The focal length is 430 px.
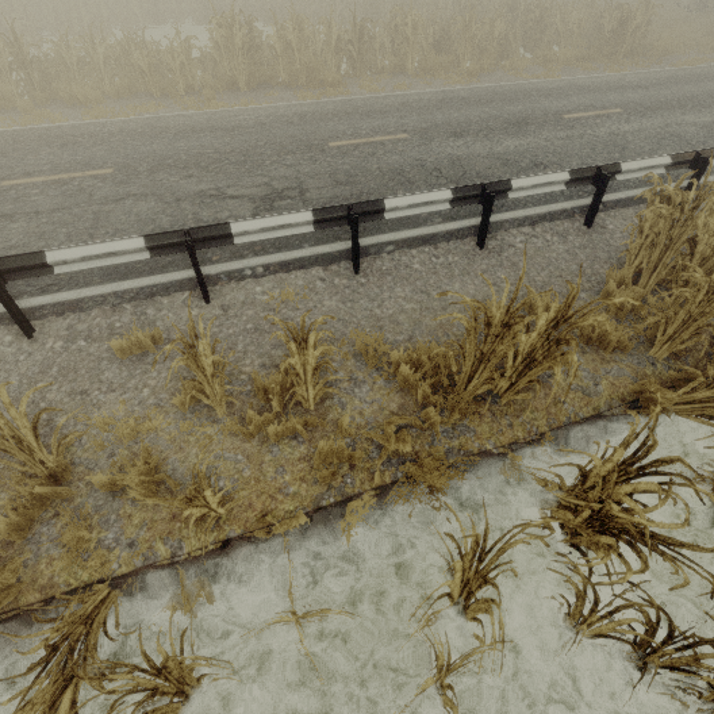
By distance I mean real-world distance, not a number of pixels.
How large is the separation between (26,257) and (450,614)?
18.6ft

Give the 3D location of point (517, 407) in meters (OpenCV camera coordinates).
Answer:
(1.70, 0.53, 4.51)

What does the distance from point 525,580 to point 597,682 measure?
843mm

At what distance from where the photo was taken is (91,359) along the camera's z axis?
16.7 feet

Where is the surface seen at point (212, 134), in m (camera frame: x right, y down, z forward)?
(-3.10, -4.84, 9.37)

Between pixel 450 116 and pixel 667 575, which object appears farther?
pixel 450 116

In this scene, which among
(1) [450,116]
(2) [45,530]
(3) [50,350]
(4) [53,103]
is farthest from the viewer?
(4) [53,103]

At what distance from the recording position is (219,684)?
3.60 meters

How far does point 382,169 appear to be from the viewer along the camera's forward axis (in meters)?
7.98

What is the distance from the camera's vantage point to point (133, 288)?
5.76 m

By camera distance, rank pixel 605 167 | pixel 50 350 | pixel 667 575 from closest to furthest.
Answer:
1. pixel 667 575
2. pixel 50 350
3. pixel 605 167

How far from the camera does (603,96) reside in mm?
11173

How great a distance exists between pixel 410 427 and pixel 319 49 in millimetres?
14701

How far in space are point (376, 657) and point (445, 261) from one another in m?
4.82

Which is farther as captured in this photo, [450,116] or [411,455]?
[450,116]

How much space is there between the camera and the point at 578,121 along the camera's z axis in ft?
32.0

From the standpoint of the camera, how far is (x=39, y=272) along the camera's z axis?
5109mm

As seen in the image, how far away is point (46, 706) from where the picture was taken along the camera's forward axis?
2702mm

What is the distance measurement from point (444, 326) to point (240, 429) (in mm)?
2680

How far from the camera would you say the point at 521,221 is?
688 cm

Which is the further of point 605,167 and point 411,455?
point 605,167

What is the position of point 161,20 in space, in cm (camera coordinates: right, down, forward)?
(-992, -1718, 2192)

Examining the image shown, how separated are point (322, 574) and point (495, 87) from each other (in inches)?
535
